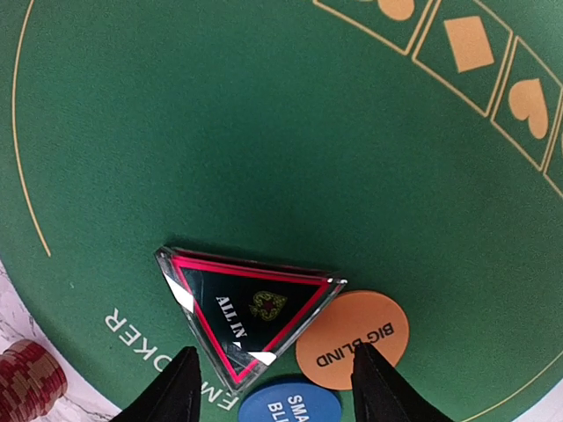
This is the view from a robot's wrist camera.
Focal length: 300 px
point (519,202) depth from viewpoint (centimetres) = 11.1
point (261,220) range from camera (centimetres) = 11.0
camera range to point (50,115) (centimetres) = 10.2
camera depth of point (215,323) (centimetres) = 11.0
